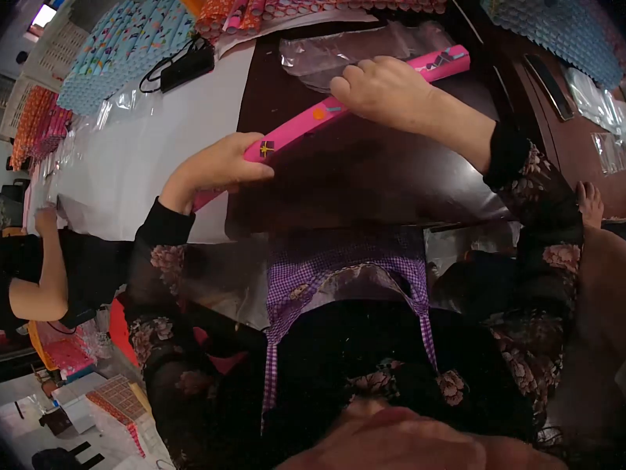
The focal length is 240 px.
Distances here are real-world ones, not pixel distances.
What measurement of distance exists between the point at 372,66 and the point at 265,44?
0.379m

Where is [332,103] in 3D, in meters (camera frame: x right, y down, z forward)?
(0.022, -0.150, 0.244)

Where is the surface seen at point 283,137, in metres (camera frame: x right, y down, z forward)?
(-0.035, -0.114, 0.265)

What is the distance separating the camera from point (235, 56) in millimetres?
437

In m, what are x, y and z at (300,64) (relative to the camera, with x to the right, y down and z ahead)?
(-0.026, -0.346, 0.398)

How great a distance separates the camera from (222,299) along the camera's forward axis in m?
1.132

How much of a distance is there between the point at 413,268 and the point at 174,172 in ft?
1.636

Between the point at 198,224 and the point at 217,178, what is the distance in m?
0.197

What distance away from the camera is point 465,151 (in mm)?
202

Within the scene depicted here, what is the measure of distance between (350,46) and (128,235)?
0.625 metres

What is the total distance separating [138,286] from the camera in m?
0.397

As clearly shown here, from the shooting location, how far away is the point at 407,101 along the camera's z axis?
0.650ft

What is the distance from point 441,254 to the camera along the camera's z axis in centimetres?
106.4

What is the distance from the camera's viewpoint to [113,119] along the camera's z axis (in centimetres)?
49.7

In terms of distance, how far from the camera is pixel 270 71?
416 millimetres

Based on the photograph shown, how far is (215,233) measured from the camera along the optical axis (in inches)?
16.44
